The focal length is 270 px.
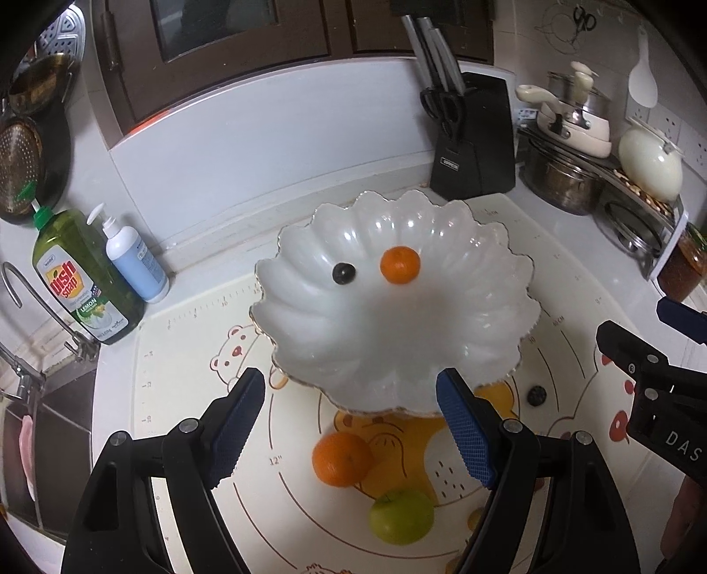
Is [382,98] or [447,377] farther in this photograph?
[382,98]

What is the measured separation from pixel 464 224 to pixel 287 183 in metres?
0.277

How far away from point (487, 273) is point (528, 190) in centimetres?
35.0

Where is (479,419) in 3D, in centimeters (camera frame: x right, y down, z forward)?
(4.2, 3.9, 7.5)

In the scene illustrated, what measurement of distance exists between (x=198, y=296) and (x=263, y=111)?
285mm

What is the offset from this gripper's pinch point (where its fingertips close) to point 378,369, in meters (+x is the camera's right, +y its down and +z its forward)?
(0.027, 0.031, 0.121)

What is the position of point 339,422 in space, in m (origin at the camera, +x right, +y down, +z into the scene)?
(-0.010, 0.112, 0.230)

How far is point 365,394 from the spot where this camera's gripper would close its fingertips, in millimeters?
90

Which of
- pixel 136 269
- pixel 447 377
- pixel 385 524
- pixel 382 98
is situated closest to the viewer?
pixel 447 377

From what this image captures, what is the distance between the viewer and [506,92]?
0.276 meters

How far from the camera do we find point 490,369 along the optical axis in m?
0.195

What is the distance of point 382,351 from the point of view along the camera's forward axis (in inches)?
10.43

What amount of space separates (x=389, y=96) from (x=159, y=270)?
46.4cm

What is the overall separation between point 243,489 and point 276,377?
0.123 metres

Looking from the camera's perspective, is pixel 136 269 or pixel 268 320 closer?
pixel 268 320

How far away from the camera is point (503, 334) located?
0.225 m

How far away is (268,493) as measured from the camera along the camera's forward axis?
0.190 metres

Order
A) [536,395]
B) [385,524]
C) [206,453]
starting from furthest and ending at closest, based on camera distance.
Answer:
[536,395]
[385,524]
[206,453]

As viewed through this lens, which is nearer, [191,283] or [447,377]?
[447,377]

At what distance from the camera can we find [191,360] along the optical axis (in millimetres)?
289

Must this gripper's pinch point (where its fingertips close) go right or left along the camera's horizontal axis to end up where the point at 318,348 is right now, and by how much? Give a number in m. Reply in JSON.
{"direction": "left", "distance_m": 0.031}

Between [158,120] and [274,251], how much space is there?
0.276m

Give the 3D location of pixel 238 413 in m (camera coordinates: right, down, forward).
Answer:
(-0.039, 0.040, 0.085)

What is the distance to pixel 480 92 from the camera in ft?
0.872

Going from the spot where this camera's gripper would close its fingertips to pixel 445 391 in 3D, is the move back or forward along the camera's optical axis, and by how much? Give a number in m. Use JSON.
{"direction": "back", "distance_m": 0.027}

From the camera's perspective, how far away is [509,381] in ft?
0.753

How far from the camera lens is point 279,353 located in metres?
0.214
